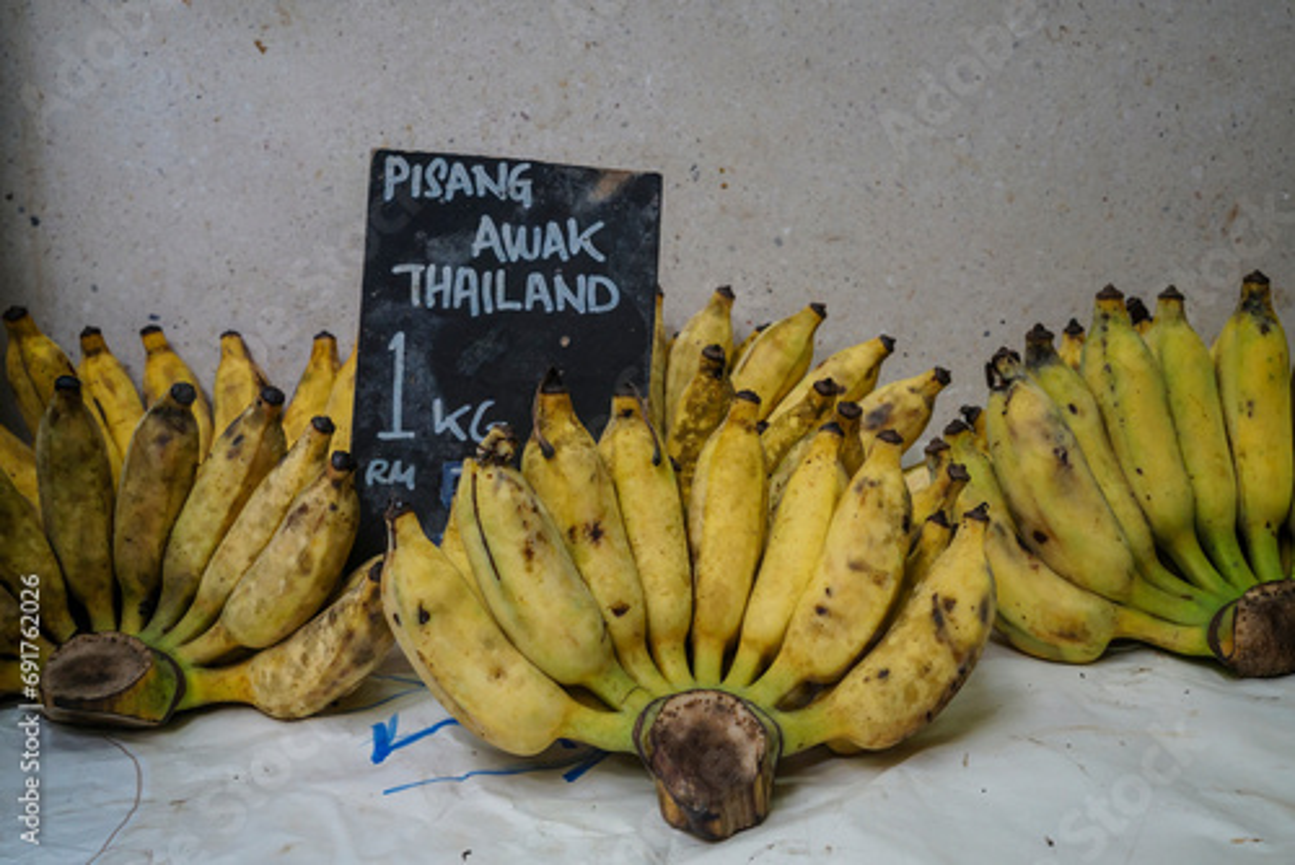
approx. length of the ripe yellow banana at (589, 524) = 13.5 cm.
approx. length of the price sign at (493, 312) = 21.8 cm.
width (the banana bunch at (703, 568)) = 24.6 cm.
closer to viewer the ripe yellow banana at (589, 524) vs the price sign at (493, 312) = The ripe yellow banana.
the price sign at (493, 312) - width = 14.5 cm.
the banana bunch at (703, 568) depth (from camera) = 71.1 cm.
